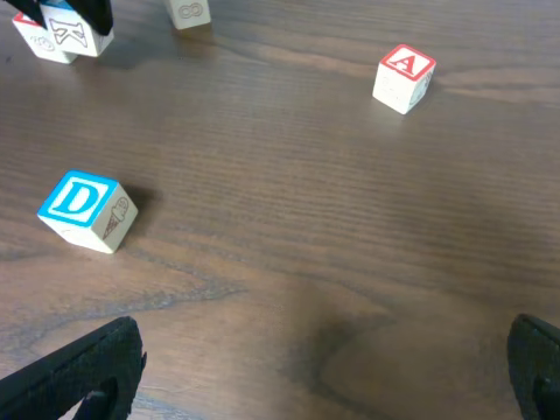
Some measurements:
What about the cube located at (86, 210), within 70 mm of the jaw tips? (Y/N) N.
